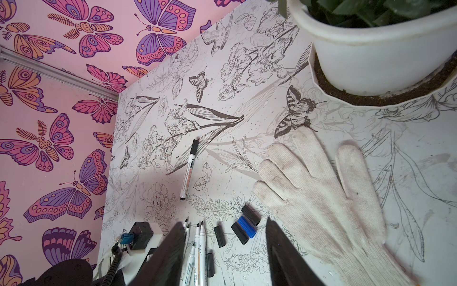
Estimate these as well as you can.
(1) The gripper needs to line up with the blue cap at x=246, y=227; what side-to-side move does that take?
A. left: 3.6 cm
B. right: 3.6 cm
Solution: B.
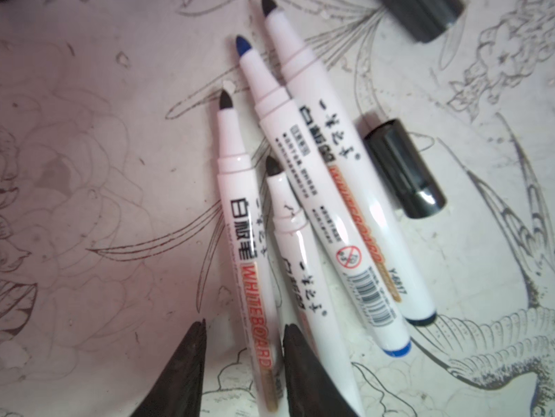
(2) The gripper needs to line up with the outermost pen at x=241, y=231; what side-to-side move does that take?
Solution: left: 0.2 cm
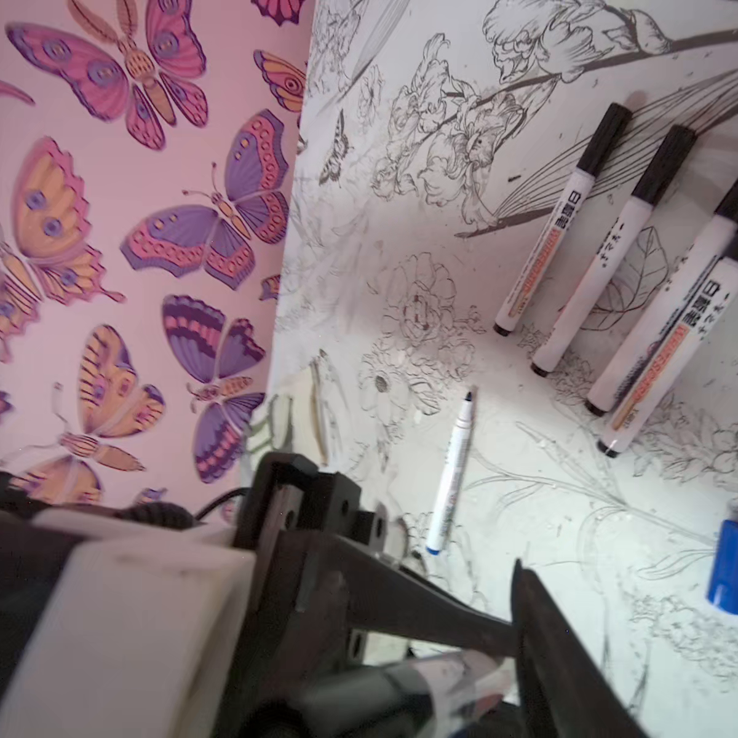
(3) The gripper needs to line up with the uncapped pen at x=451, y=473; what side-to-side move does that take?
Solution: right: 1.7 cm
